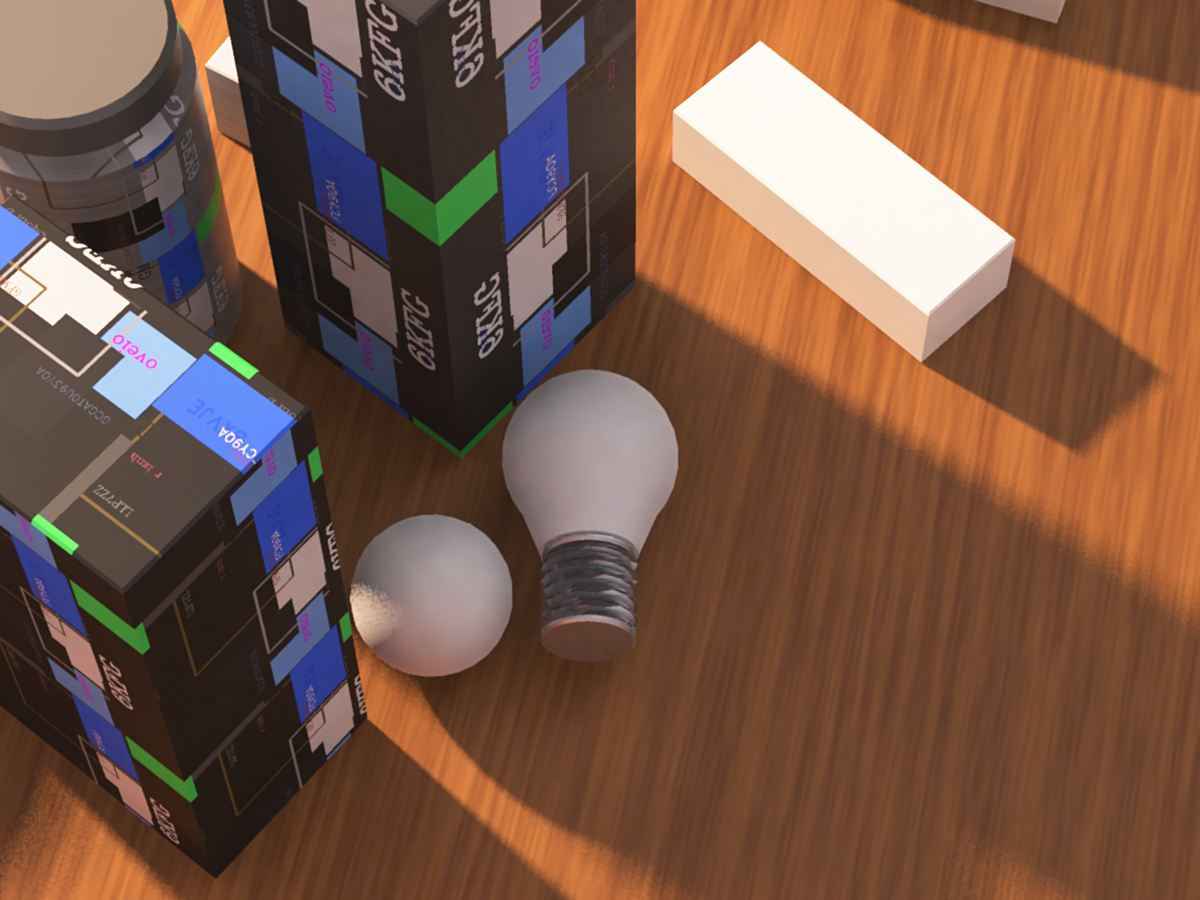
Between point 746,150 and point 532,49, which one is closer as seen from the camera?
point 532,49

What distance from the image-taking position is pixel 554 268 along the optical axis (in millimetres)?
790

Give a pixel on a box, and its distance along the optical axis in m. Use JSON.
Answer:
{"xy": [161, 553], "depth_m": 0.621}

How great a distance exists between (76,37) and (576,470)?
16.9 cm

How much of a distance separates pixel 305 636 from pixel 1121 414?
0.827ft

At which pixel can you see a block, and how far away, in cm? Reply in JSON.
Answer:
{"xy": [842, 200], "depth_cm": 82.9}

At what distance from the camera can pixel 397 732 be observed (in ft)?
2.540

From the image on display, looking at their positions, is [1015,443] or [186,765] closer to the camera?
[186,765]

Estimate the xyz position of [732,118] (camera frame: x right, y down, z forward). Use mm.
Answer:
(38, -96, 844)

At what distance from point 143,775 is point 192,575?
104mm

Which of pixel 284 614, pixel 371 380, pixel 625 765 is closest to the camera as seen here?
pixel 284 614

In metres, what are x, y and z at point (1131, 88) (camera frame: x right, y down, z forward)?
(0.160, -0.109, 0.880)

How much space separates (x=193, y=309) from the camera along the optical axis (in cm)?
80.2

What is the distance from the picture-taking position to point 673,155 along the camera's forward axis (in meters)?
0.864

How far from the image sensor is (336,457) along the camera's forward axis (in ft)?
2.681

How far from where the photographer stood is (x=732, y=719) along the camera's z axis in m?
0.775

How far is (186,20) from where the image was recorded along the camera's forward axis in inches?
35.30

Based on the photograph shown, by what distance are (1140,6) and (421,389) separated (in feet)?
0.866

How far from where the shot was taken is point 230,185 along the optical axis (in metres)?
0.865
